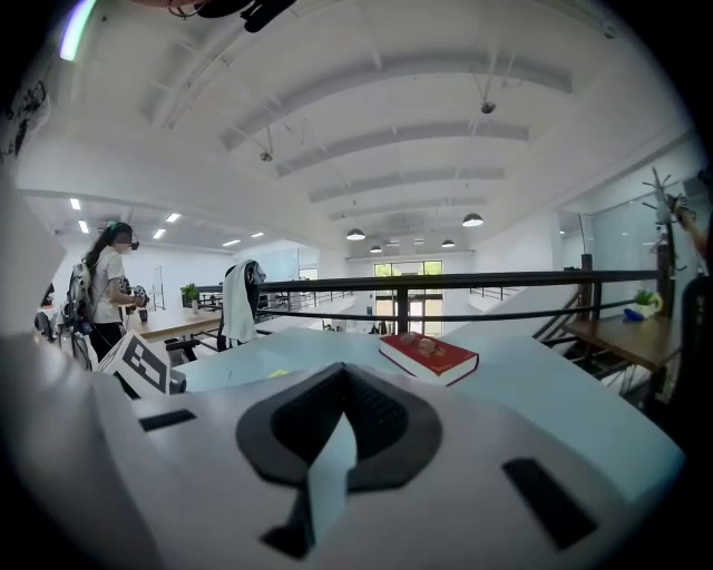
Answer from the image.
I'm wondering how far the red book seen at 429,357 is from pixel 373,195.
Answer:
~5.03 m.
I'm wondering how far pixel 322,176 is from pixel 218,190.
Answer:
~2.49 m.
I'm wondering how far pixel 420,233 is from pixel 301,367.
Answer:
~6.62 m.
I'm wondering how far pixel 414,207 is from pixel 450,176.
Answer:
~1.44 m.
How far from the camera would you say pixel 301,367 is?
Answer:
~0.48 m.
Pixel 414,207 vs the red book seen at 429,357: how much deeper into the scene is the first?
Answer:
~4.35 m.
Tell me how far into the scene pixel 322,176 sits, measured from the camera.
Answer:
~3.86 m.
